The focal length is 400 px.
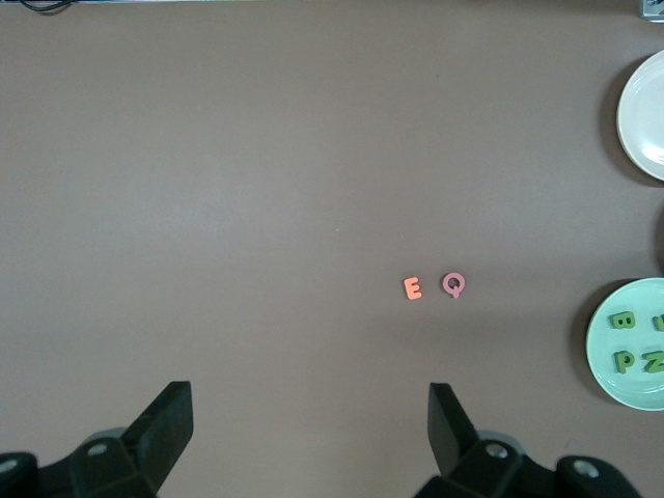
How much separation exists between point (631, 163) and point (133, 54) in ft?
2.551

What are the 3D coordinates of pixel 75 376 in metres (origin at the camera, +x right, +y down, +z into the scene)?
(-0.413, 0.195, 0.633)

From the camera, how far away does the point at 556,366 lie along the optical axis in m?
0.620

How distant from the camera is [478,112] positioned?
60.6 centimetres

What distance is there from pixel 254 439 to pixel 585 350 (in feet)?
1.721

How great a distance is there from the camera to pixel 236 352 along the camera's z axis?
627 mm

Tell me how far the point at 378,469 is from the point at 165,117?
0.641 m

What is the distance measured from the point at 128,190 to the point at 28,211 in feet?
0.530

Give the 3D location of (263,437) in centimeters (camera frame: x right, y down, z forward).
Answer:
(-11.4, 29.1, 63.3)

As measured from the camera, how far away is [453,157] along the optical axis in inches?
23.98

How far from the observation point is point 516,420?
62.5 centimetres

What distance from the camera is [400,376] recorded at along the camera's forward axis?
2.050ft

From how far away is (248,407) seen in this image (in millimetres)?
631

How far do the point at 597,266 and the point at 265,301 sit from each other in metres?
0.514

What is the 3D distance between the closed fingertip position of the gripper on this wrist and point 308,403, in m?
0.497

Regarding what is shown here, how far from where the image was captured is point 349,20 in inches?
23.74

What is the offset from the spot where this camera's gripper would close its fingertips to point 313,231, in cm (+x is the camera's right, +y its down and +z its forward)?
(-2.3, -9.5, 45.3)

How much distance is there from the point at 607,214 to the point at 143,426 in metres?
0.691

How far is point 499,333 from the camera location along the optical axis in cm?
62.0

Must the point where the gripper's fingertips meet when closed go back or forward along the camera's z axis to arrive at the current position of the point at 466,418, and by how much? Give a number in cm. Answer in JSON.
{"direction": "back", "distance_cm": 4.1}

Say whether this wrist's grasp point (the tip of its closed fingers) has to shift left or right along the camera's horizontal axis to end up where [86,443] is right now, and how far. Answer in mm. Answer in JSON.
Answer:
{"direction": "left", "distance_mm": 55}

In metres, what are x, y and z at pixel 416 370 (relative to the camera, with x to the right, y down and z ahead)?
(0.126, 0.183, 0.624)
